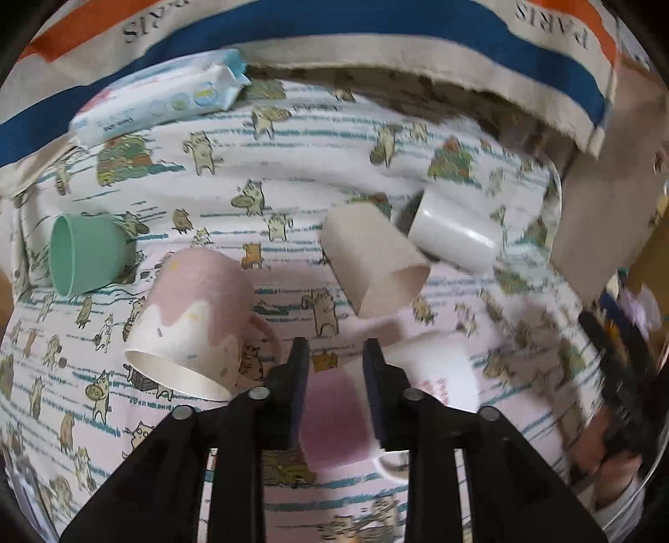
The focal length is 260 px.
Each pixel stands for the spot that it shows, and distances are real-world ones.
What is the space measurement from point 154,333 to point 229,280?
0.211 ft

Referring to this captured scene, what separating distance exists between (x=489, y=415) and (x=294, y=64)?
1.174 feet

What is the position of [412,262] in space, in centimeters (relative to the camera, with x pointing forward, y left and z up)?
(20.4, -6.5, 1.4)

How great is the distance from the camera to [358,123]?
0.762 ft

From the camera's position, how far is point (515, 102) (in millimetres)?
231

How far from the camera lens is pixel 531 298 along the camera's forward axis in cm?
29.9

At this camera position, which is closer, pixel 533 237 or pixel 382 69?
pixel 382 69

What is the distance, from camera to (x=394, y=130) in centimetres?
24.2

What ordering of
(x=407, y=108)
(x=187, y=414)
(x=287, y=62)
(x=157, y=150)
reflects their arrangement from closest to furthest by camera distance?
1. (x=187, y=414)
2. (x=157, y=150)
3. (x=287, y=62)
4. (x=407, y=108)

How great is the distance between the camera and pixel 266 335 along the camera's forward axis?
0.680 ft

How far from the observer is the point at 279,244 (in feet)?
0.96

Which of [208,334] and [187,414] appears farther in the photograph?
[208,334]

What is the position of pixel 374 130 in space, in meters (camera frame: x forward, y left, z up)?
(0.240, -0.044, 0.158)

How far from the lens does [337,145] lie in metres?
0.24

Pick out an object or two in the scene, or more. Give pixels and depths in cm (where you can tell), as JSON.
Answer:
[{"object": "striped hanging cloth", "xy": [376, 25]}, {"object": "mauve-and-white handled ceramic mug", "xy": [336, 419], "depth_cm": 11.6}, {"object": "white cylindrical cup", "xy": [455, 238], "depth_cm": 27.1}, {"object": "beige tumbler", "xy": [371, 262], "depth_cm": 20.5}, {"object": "pink-and-white glazed mug", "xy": [196, 309], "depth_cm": 13.7}, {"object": "mint green plastic cup", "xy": [84, 255]}]

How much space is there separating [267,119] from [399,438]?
0.26 m

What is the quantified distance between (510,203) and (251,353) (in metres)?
0.45

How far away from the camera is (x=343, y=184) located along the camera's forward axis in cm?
28.5
